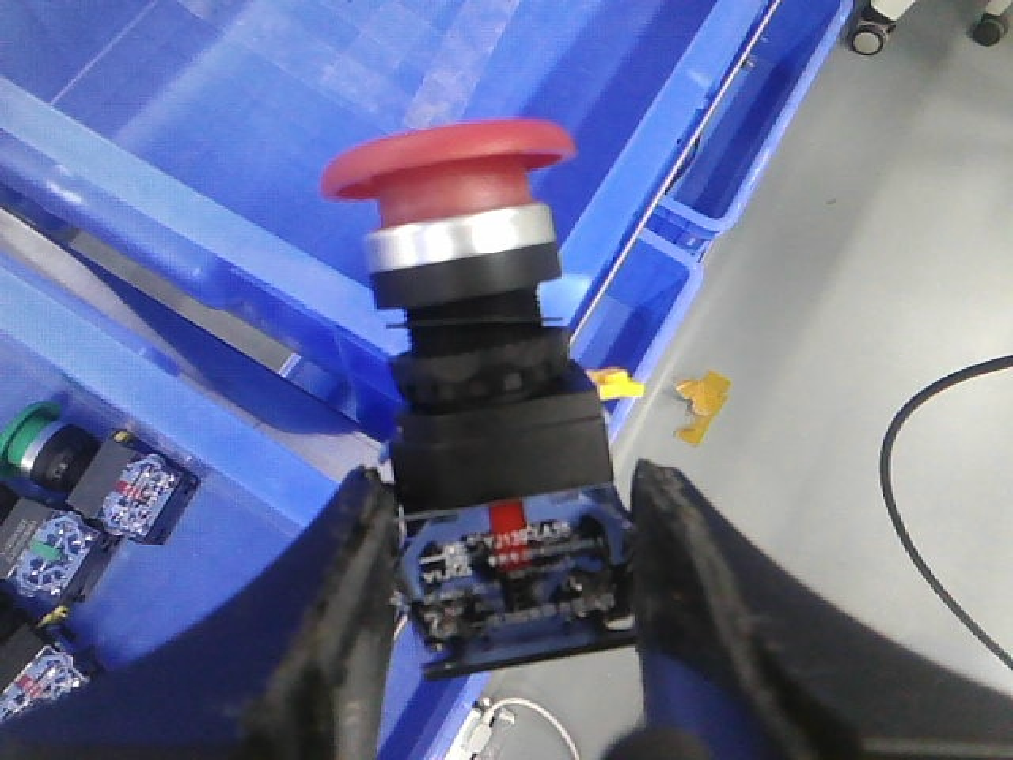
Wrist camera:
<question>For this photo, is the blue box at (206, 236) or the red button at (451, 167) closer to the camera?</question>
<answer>The red button</answer>
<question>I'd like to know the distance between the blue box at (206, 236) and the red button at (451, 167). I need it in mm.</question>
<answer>158 mm</answer>
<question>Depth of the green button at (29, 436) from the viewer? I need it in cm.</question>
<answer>34.3 cm</answer>
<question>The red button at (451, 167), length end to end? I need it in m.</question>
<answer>0.040 m</answer>
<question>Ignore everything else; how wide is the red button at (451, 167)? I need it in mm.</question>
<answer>13 mm</answer>
